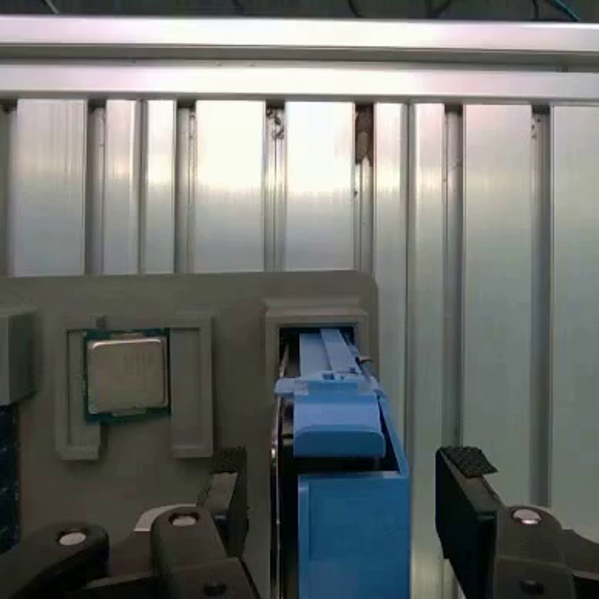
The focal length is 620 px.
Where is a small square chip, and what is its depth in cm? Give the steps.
Location: (125, 363)
Opposite edges: (85, 375), (167, 375)
Size in pixels = 167 - 85 = 82 px
True size ~ 3.3 cm
Depth = focal length * true size / size in pixels = 620 * 3.3 / 82 = 25.0 cm
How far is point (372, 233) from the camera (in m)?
0.28
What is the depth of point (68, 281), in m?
0.26
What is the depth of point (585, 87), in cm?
27.6
